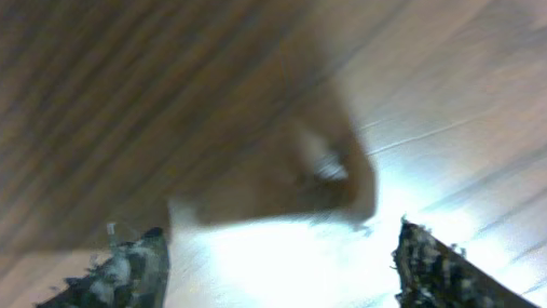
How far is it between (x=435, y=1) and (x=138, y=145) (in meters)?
0.085

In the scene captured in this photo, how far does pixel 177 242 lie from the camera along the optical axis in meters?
0.103

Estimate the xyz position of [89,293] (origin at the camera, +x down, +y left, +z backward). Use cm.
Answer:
(2.6, 3.4, -6.6)

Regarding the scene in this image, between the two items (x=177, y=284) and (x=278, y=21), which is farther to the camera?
(x=177, y=284)

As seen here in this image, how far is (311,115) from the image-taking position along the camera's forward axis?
3.69 inches

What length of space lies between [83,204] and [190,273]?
37mm

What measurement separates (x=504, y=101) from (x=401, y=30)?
0.038m

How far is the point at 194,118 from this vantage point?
0.298ft

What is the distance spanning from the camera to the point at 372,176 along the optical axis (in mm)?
102

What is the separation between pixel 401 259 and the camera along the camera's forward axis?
0.095m

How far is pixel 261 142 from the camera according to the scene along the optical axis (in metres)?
0.095

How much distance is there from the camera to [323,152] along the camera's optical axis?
98 millimetres

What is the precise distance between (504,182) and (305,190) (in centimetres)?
6.2

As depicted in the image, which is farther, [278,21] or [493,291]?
[278,21]

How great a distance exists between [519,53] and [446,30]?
0.023m

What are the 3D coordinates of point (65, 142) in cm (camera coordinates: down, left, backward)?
(-0.3, 5.4, -9.0)

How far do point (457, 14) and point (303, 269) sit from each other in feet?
0.277

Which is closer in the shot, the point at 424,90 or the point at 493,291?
the point at 493,291

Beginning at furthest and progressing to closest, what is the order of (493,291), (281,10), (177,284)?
(177,284) > (281,10) > (493,291)

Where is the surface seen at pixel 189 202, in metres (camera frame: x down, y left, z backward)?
(0.014, 0.024, -0.099)

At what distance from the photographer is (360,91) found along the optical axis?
0.305ft

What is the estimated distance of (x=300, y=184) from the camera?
100 mm

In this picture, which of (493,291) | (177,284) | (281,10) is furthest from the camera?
(177,284)
